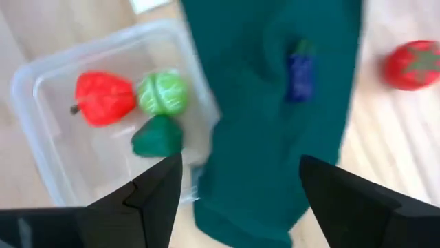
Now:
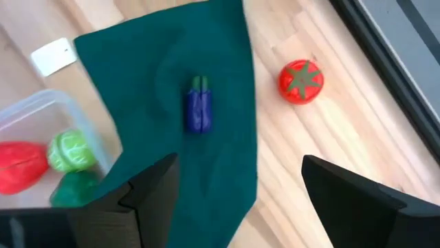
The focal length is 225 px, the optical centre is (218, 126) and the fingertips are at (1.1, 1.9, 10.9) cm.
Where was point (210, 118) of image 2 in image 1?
[310, 87]
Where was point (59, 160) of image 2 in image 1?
[153, 99]
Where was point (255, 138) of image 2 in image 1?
[345, 116]
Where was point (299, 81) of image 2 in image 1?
[421, 62]
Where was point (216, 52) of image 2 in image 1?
[325, 18]
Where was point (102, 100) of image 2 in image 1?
[196, 51]
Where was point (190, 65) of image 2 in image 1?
[297, 27]
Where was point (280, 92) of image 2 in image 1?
[383, 74]
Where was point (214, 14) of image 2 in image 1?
out of view
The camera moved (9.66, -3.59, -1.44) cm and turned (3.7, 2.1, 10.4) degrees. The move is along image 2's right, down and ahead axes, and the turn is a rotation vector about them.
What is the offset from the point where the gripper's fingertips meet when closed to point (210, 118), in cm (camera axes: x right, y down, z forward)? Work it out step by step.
Same point in image 1: (310, 87)
Lens distortion: small
Without the rotation = (310, 87) rotated by (-3.7, -2.1, -10.4) degrees = (293, 87)
Parallax in x = 293 - 210 = 83 px
Pixels from centre = 293 - 218 = 75 px
Depth = (focal length * move right - pixels from centre * move ahead) / parallax = (225 * 9.66 - 75 * (-1.44)) / 83 = (2173.5 - (-108)) / 83 = 2281.5 / 83 = 27.5 cm
Right of the camera = (x - centre x) * depth / focal length = (210 - 218) * 27.5 / 225 = -1.0 cm
Down from the camera = (y - centre y) * depth / focal length = (118 - 126) * 27.5 / 225 = -1.0 cm
From the fingertips = (right, down, depth) - fingertips = (-1.0, -1.0, 27.5) - (1.1, 1.9, 10.9) = (-2.1, -2.9, 16.6) cm
Would the fingertips close on that exact spot? no
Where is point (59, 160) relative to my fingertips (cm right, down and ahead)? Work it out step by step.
Same point in image 1: (153, 99)
Lens distortion: small
Without the rotation = (153, 99) rotated by (-3.7, -2.1, -10.4) degrees = (142, 126)
Parallax in x = 142 - 59 = 83 px
Pixels from centre = 142 - 218 = -76 px
Depth = (focal length * move right - pixels from centre * move ahead) / parallax = (225 * 9.66 - (-76) * (-1.44)) / 83 = (2173.5 - 109.44) / 83 = 2064.06 / 83 = 24.9 cm
Right of the camera: about -17.8 cm
Down from the camera: about 3.7 cm
From the fingertips = (right, down, depth) - fingertips = (-17.8, 3.7, 24.9) - (1.1, 1.9, 10.9) = (-18.9, 1.8, 14.0) cm
Would the fingertips close on that exact spot? no
